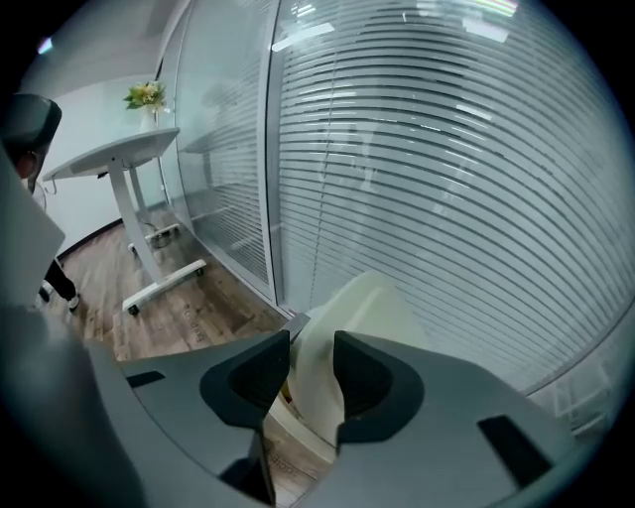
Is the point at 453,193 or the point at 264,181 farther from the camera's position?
the point at 264,181

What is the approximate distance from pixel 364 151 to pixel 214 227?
0.84m

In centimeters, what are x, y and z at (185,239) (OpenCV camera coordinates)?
(-119.2, -11.5, 107.3)

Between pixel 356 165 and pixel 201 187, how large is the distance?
822mm

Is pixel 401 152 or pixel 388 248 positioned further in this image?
pixel 388 248

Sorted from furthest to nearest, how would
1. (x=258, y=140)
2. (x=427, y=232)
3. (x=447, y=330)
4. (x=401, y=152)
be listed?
(x=258, y=140) > (x=447, y=330) > (x=427, y=232) > (x=401, y=152)

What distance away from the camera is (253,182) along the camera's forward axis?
0.41 meters

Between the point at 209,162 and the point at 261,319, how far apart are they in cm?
73.7

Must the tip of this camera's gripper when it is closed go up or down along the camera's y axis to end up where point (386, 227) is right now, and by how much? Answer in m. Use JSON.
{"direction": "up", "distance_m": 0.099}

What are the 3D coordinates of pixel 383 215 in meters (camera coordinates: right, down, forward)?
(0.116, -0.066, 0.255)

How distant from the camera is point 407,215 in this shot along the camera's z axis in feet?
0.75

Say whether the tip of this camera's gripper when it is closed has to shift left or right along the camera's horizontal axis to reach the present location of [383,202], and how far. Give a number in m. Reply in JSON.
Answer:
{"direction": "right", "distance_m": 0.120}

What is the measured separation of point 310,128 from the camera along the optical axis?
0.25 meters

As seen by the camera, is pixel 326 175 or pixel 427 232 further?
pixel 326 175

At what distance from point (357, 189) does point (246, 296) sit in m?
0.73

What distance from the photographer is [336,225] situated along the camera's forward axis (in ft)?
1.07

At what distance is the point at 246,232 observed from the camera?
55.7cm

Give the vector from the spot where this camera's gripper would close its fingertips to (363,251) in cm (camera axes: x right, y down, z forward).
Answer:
(10.3, -5.5, 20.9)

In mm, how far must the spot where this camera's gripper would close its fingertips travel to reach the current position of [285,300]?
575

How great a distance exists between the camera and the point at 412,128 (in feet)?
0.54

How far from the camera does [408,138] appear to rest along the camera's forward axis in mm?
174

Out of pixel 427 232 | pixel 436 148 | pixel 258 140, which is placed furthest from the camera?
pixel 258 140

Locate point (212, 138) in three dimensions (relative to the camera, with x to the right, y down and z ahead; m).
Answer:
(-0.413, -0.444, 0.426)

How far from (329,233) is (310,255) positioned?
10.7 centimetres

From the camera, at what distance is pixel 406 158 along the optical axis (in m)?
0.19

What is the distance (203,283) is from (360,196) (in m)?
0.93

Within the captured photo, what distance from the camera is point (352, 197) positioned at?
0.899 feet
